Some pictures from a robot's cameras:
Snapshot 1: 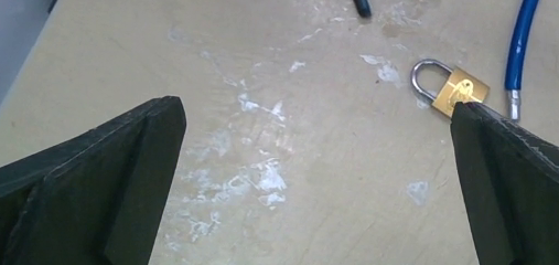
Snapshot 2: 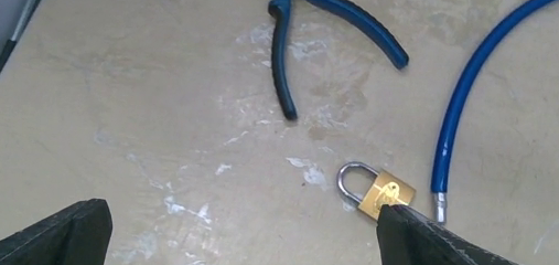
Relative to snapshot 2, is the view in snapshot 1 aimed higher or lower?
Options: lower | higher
lower
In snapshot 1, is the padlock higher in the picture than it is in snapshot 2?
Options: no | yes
yes
